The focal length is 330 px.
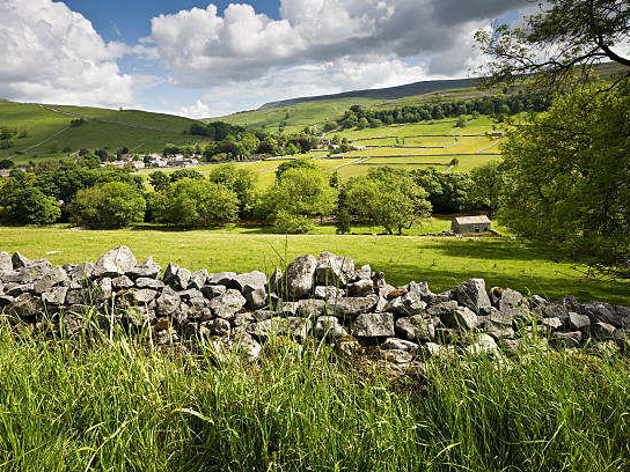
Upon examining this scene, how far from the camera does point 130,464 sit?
7.74 ft

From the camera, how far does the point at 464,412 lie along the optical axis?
290 centimetres

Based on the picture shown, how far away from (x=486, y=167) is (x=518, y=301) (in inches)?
2869

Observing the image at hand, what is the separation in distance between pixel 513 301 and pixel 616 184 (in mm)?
6445

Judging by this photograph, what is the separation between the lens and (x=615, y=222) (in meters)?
10.6

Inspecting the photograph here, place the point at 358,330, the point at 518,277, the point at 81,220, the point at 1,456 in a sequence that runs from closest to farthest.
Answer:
1. the point at 1,456
2. the point at 358,330
3. the point at 518,277
4. the point at 81,220

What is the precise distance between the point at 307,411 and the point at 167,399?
4.12 ft

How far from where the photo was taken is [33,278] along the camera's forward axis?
850 centimetres

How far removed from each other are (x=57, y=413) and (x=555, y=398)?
4.23m

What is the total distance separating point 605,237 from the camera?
34.4ft

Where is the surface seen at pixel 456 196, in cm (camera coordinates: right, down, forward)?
(3167, -893, 7416)

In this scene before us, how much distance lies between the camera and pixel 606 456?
261 cm

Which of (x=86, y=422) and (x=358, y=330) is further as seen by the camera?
(x=358, y=330)

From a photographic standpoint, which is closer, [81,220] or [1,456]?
[1,456]

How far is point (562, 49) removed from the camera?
13011mm

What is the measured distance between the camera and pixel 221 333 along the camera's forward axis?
652 cm

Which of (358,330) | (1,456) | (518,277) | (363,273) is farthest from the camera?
(518,277)

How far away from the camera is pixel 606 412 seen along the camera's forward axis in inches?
117

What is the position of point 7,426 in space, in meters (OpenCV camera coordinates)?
(-2.16, 1.34, 2.23)

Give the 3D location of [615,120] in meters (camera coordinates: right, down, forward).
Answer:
(9.44, -3.62, 10.57)

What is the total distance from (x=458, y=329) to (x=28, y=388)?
600 centimetres

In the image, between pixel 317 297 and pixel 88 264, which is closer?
pixel 317 297

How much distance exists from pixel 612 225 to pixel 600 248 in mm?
1026
